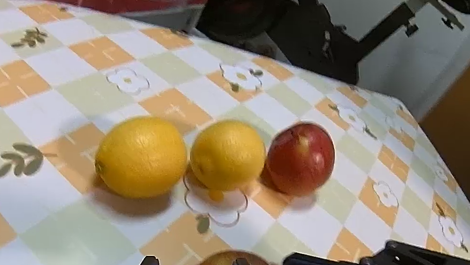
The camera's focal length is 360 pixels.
Which direction should the dark red apple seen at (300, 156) be nudged, right or left, to bring it sideways toward the lemon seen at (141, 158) in the picture? Answer in JSON.
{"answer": "left"}
Which way would you flick the dark red apple, right or left from the camera's view, to shrink its gap to the lemon? Answer in JSON.
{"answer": "left"}
